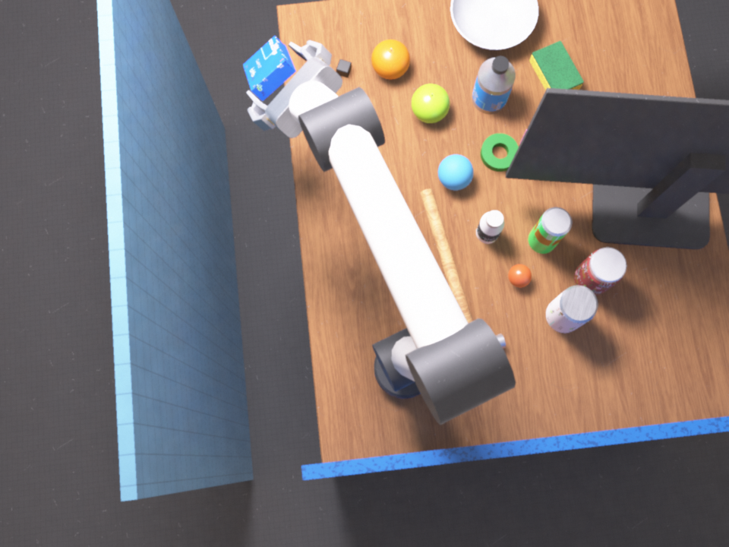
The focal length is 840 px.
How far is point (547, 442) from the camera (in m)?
1.170
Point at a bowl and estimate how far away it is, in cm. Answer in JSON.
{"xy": [494, 21], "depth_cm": 167.9}
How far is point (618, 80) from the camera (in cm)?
165.5
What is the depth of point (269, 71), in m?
1.302
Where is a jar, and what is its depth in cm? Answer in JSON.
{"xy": [601, 270], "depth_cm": 145.1}
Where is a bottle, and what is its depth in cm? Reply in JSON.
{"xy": [493, 85], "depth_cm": 153.3}
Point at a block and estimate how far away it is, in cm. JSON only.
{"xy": [344, 68], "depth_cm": 163.7}
